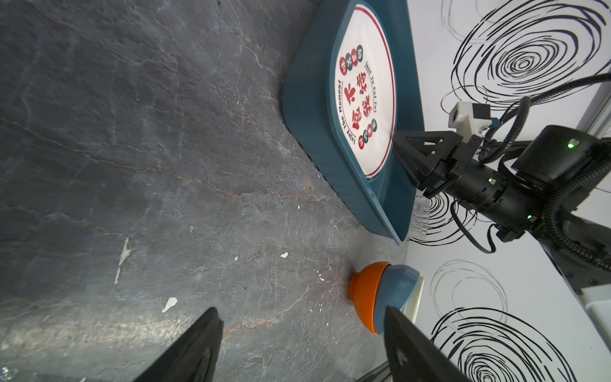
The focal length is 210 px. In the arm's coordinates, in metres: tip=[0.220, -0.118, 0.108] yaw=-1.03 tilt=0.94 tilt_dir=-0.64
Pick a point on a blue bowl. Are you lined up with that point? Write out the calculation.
Blue bowl: at (399, 276)
Spot straight below the gripper: (189, 253)
Error right in the picture ≈ 0.270 m
Error up in the picture ≈ -0.105 m
Picture right, in the arm's axes = (cos(yaw), sin(yaw)) = (cos(-1.03), sin(-1.03)) = (0.515, -0.857)
Picture up, in the arm's axes = (-sin(yaw), cos(yaw)) = (0.857, 0.515)
Move = error right × picture right + error up × picture up = 0.270 × (0.515, -0.857) + (-0.105) × (0.857, 0.515) = (0.049, -0.285) m
Target = tip + move = (0.220, -0.118) + (0.049, -0.285) = (0.269, -0.403) m
Length of the move = √(0.049² + (-0.285)²) = 0.289 m
Lined up (within 0.02 m)? 0.289 ≥ 0.02, so no
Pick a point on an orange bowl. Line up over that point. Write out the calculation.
Orange bowl: at (366, 280)
Spot straight below the gripper: (189, 253)
Error right in the picture ≈ 0.256 m
Error up in the picture ≈ -0.121 m
Picture right, in the arm's axes = (cos(yaw), sin(yaw)) = (cos(-1.03), sin(-1.03)) = (0.515, -0.857)
Picture up, in the arm's axes = (-sin(yaw), cos(yaw)) = (0.857, 0.515)
Move = error right × picture right + error up × picture up = 0.256 × (0.515, -0.857) + (-0.121) × (0.857, 0.515) = (0.028, -0.282) m
Target = tip + move = (0.220, -0.118) + (0.028, -0.282) = (0.248, -0.400) m
Length of the move = √(0.028² + (-0.282)²) = 0.283 m
Lined up before the move (within 0.02 m)? 0.283 ≥ 0.02, so no
